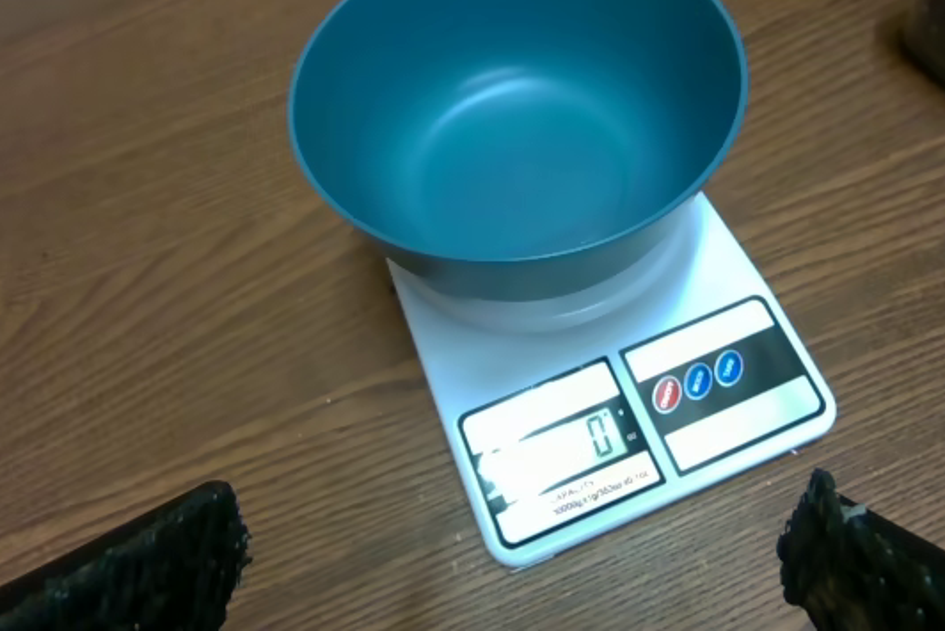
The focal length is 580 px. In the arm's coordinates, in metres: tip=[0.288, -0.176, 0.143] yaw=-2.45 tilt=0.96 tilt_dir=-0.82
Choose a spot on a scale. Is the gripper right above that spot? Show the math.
Scale: pixel (738, 372)
Going straight down, the gripper lands at: (551, 580)
Error right in the image ≈ 0.078 m
Error up in the image ≈ 0.077 m
Image right, in the arm's axes = (cos(yaw), sin(yaw)) = (cos(-2.45), sin(-2.45)) = (-0.770, -0.638)
Image up, in the arm's axes = (-sin(yaw), cos(yaw)) = (0.638, -0.770)
Move = error right * image right + error up * image up = 0.078 * (-0.770, -0.638) + 0.077 * (0.638, -0.770) = (-0.011, -0.109) m
New position = tip + move = (0.288, -0.176) + (-0.011, -0.109) = (0.277, -0.285) m
Length of the move = sqrt((-0.011)^2 + (-0.109)^2) = 0.110 m
Lined up (within 0.02 m)? 0.110 >= 0.02, so no
